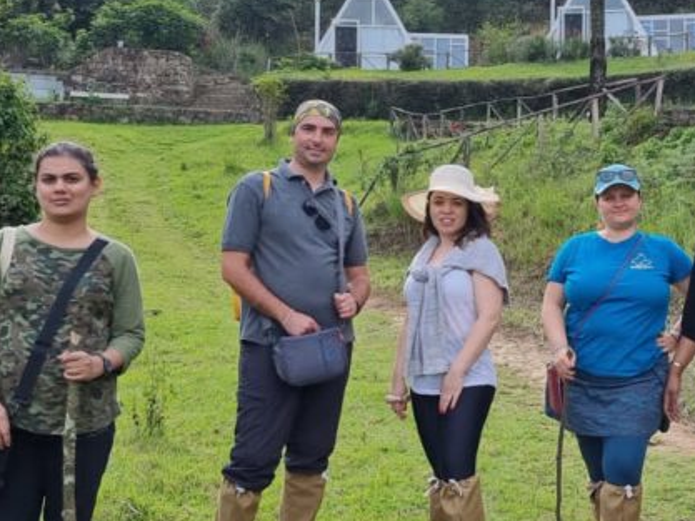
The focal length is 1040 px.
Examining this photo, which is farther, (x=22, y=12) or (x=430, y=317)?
(x=22, y=12)

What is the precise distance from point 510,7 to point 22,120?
33052 millimetres

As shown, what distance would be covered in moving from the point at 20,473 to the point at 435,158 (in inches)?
497

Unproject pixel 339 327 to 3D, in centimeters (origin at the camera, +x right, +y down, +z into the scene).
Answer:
(-2, 23, 366)

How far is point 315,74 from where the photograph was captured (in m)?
35.0

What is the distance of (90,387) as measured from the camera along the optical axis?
3.12 m

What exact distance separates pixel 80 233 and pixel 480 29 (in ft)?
134

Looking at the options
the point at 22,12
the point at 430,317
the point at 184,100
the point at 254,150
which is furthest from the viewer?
the point at 22,12

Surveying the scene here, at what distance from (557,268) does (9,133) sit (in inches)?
488

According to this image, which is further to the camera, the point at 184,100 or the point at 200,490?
the point at 184,100

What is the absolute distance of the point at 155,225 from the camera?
660 inches

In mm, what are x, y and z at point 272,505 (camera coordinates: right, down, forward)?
(-325, 1130, 4992)

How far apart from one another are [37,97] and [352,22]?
1335 cm

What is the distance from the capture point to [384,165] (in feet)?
49.3

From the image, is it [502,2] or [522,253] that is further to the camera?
[502,2]

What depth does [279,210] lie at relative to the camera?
3.61m

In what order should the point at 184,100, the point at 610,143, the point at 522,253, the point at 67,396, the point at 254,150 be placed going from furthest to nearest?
the point at 184,100 → the point at 254,150 → the point at 610,143 → the point at 522,253 → the point at 67,396

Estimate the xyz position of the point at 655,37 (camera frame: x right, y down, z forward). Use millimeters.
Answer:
(10910, -7954, 35358)

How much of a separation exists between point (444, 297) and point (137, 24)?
38849 mm

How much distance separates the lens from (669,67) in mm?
27615

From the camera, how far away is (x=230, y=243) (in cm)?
356

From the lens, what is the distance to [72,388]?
301 centimetres

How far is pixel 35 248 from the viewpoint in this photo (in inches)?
121
